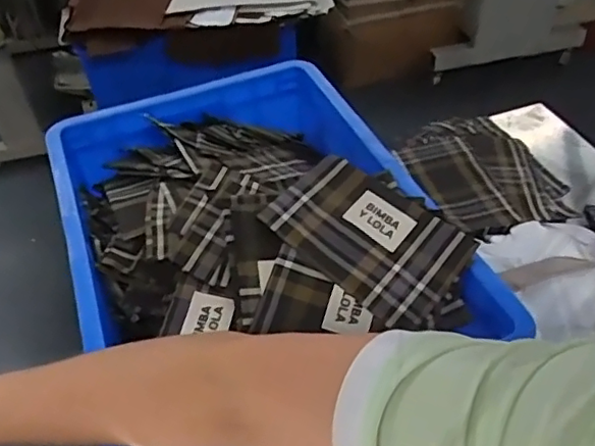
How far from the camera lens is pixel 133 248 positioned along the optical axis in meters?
0.606

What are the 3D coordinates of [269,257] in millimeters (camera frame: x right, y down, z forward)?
(-26, 32, 550)

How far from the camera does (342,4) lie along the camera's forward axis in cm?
185.6

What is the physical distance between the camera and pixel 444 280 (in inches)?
21.29

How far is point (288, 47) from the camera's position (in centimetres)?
136.2

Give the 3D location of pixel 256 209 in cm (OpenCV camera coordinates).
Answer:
(-4.0, -1.3, 57.4)

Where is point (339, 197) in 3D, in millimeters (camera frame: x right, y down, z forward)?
(41, -25, 586)

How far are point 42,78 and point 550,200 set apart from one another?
168.8 cm

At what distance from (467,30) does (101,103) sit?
4.420 feet

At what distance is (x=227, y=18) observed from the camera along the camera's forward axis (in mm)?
1305

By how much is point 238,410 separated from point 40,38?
7.520ft

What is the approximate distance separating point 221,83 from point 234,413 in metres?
0.540

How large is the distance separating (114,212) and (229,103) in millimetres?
234

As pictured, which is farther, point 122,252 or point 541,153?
point 541,153

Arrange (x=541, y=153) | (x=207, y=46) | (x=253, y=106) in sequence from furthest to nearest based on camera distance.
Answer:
(x=207, y=46), (x=541, y=153), (x=253, y=106)

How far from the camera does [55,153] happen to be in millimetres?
720

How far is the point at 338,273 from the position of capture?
0.547 m

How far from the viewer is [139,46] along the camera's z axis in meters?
1.256

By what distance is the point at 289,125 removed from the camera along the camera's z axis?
2.744ft

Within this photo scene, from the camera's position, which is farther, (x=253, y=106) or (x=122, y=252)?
(x=253, y=106)

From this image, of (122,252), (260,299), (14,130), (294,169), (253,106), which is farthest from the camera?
(14,130)

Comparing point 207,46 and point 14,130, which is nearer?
point 207,46

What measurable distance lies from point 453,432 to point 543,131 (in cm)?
86.6
